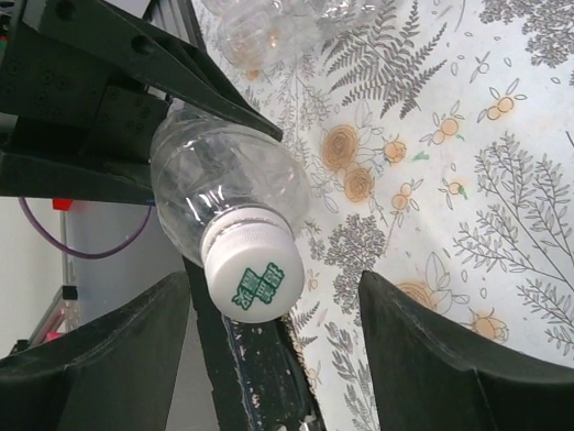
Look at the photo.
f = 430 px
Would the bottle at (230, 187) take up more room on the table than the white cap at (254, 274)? Yes
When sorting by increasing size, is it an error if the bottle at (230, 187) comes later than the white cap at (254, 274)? No
